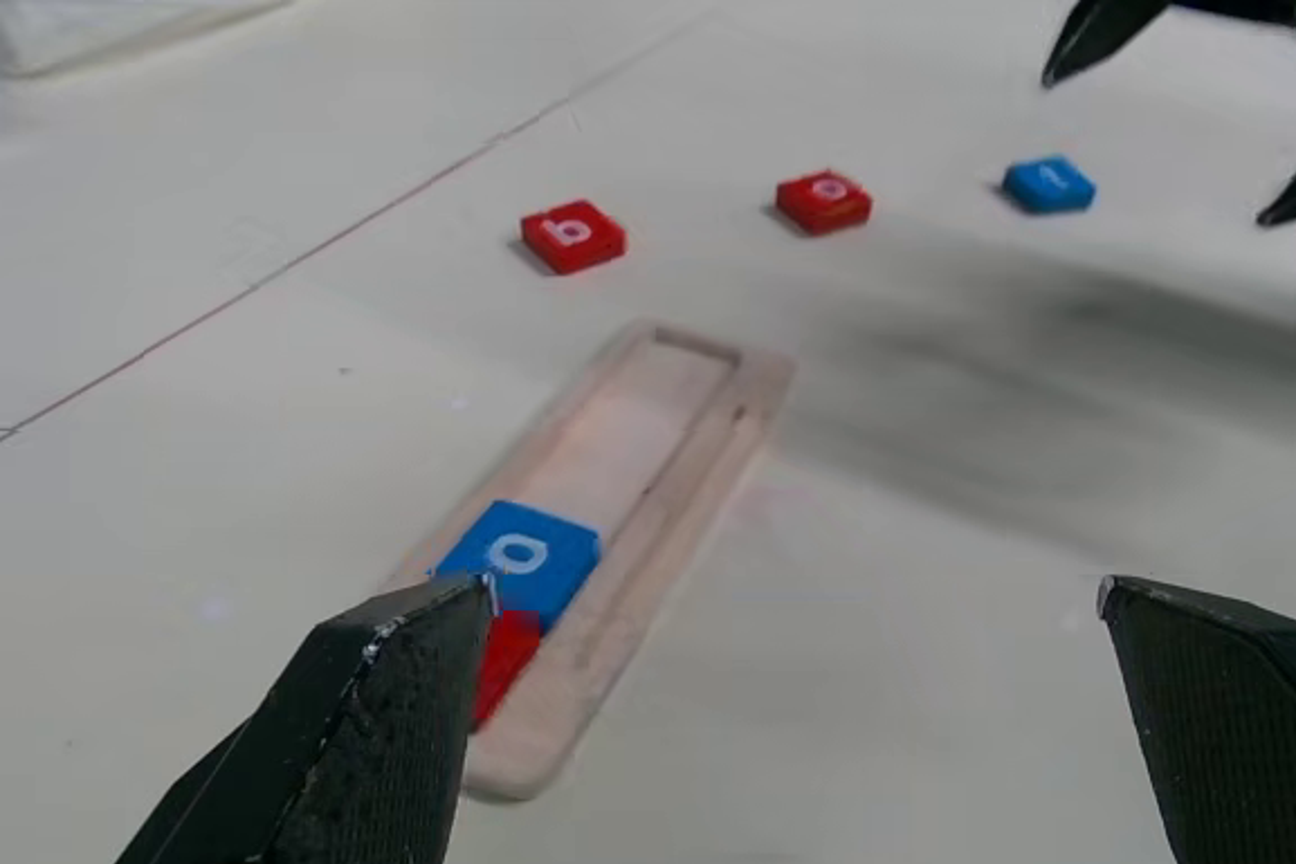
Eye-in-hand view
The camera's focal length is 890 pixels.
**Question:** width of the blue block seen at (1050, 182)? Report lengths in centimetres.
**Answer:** The real-world width of the blue block seen at (1050, 182) is close to 4.4cm.

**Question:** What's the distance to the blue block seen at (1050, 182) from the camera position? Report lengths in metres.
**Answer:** The blue block seen at (1050, 182) appears at a camera distance of 0.410m.

